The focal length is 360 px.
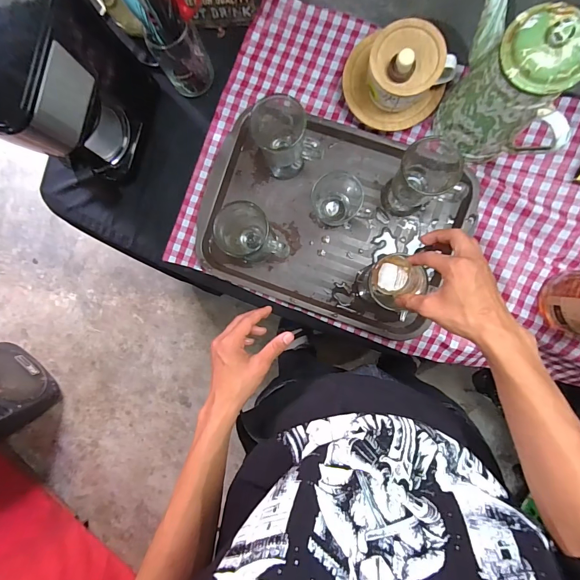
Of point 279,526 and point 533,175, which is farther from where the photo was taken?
point 533,175

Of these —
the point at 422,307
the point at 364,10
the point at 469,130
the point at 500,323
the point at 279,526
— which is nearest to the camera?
the point at 279,526

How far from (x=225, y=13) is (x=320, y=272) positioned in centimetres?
45.0

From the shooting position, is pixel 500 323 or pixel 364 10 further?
pixel 364 10

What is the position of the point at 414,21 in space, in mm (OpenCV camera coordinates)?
(164, -354, 479)

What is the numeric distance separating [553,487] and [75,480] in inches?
59.38

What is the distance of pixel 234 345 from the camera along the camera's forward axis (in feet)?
1.398

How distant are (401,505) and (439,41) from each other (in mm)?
549

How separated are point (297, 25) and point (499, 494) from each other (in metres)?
0.711

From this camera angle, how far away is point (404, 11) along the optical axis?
1.743ft

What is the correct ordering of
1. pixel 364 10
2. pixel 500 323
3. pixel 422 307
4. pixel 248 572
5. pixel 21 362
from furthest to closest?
pixel 21 362, pixel 364 10, pixel 422 307, pixel 500 323, pixel 248 572

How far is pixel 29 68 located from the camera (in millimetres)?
375

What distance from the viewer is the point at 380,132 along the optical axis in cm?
59.0

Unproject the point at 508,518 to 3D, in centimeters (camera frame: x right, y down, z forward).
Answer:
(17.3, 18.2, 28.9)

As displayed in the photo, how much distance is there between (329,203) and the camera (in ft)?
1.940

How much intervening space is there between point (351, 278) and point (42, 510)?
1.282m

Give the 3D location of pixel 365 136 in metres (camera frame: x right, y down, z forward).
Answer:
(0.121, -0.248, 0.585)

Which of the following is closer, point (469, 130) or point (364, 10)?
point (469, 130)

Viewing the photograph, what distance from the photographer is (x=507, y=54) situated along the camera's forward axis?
1.315 feet

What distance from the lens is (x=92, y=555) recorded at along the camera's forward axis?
1149mm

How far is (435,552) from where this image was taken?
266 millimetres

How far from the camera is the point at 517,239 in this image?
1.843 ft

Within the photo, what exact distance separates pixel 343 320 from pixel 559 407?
1.044ft
